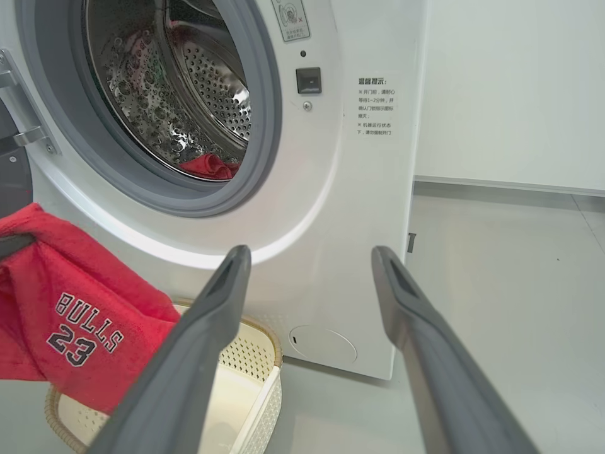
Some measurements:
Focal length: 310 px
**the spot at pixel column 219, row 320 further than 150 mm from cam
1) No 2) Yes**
1)

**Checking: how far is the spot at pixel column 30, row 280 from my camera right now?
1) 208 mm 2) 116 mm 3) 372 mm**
1)

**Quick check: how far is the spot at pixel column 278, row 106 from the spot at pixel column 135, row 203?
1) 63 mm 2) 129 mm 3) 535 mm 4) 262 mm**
4)

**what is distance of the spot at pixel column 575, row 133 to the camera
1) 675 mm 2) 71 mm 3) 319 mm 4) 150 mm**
1)

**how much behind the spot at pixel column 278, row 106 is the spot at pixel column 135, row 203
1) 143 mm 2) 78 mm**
1)

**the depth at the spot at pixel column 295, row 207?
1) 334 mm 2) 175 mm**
1)

